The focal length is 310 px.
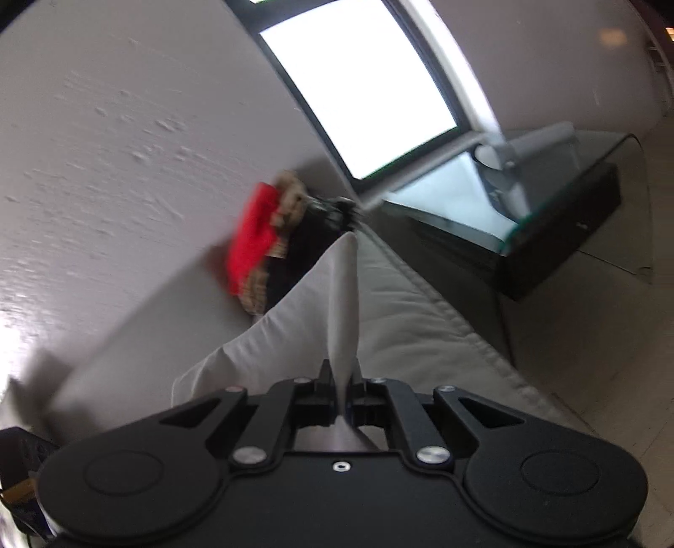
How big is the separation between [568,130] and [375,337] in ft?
1.99

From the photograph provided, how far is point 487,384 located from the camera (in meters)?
0.21

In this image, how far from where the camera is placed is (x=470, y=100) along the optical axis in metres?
0.79

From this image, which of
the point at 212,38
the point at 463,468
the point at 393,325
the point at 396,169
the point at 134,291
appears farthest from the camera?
the point at 396,169

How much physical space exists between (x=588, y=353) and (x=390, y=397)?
0.75 m

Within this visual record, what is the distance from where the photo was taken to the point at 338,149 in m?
0.80

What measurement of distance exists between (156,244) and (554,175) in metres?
0.86

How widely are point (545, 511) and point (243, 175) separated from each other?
0.76m

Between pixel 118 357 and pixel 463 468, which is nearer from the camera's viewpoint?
pixel 463 468

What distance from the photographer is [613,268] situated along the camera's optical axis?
2.201 feet

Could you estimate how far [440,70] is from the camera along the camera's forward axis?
0.77m

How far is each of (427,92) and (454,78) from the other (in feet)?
0.34

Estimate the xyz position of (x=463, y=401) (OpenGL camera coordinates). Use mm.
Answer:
(33, -31, -82)

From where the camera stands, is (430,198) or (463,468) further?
(430,198)

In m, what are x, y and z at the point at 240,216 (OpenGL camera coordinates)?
(-0.251, 0.184, -0.709)

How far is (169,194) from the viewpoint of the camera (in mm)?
644

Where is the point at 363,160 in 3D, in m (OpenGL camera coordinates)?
(0.051, 0.375, -0.840)

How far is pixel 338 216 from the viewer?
523 mm

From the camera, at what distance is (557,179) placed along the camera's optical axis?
1.348 feet

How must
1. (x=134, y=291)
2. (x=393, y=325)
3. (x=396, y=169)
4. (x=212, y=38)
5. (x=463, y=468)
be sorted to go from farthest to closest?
(x=396, y=169)
(x=134, y=291)
(x=212, y=38)
(x=393, y=325)
(x=463, y=468)

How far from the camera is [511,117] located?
764 mm

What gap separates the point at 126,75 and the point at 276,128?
1.424 ft

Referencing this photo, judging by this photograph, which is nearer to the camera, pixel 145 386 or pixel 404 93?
pixel 145 386
